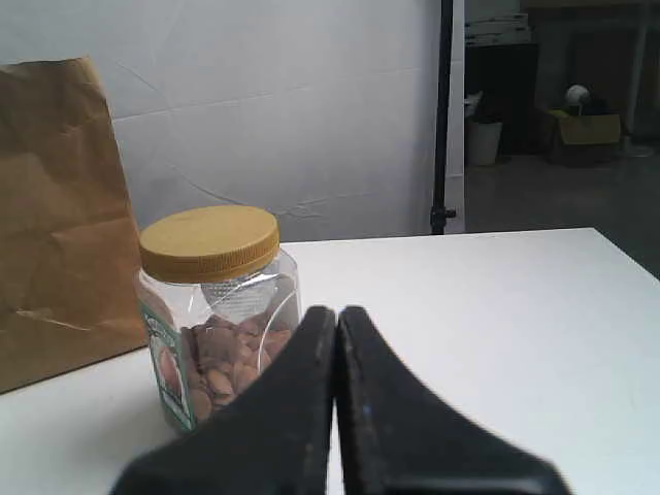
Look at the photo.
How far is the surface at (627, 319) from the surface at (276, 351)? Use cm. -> about 35.1 centimeters
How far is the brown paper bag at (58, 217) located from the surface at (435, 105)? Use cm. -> about 63.1 centimeters
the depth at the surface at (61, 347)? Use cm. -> about 45.5 centimeters
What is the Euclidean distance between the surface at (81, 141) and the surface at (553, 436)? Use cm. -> about 43.1 centimeters
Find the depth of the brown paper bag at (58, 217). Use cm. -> about 43.0 centimeters
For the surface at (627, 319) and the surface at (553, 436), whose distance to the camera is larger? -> the surface at (627, 319)
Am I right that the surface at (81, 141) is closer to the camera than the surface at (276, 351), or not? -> no
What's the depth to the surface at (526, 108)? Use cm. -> about 312.5 centimeters
